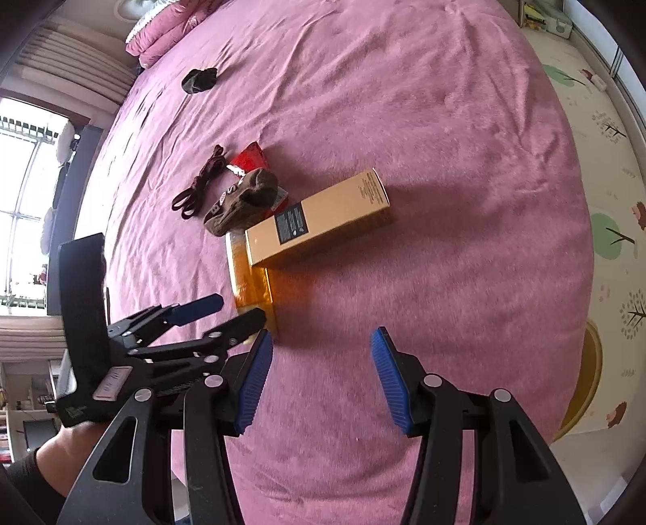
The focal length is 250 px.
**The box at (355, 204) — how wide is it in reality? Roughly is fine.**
Around 4 centimeters

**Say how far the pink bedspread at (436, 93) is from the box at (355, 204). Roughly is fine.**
Around 16 centimeters

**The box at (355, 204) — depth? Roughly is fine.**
Around 17 centimeters

